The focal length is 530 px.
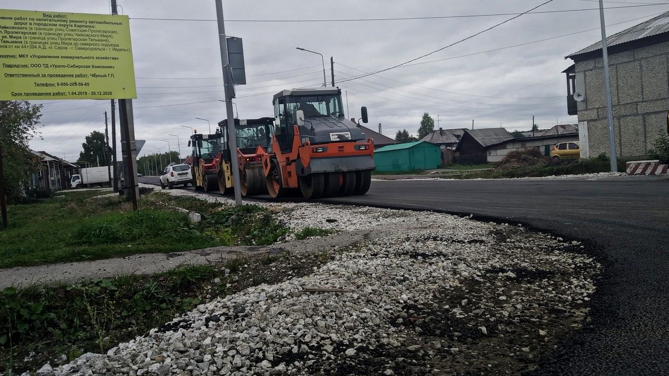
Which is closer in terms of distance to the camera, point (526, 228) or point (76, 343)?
point (76, 343)

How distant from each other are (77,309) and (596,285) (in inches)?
195

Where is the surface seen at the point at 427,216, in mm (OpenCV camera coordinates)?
(1710, 523, 9702)

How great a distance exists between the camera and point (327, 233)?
832cm

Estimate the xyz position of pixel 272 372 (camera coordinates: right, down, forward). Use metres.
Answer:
(-0.41, 1.22, 3.45)

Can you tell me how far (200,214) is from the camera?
12849 millimetres

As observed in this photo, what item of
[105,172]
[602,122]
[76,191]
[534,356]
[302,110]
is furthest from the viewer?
[105,172]

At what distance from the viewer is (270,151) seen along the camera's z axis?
18.7m

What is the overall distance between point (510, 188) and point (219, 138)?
14.9m

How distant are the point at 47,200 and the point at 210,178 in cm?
1142

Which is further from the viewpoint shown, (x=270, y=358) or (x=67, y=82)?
(x=67, y=82)

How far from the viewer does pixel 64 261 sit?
6.78 meters

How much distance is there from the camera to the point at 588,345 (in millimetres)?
3536

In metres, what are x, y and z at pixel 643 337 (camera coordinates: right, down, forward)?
(2.11, 1.02, 3.59)

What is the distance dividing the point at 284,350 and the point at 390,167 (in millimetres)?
45635

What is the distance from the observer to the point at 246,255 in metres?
6.67

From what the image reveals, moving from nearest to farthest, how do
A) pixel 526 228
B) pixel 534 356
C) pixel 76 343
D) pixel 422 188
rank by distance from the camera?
pixel 534 356, pixel 76 343, pixel 526 228, pixel 422 188

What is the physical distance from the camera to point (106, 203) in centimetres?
1839

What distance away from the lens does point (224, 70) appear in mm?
13943

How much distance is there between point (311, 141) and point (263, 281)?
31.9 feet

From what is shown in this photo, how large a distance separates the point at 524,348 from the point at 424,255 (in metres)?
2.51

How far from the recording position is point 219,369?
11.6 feet
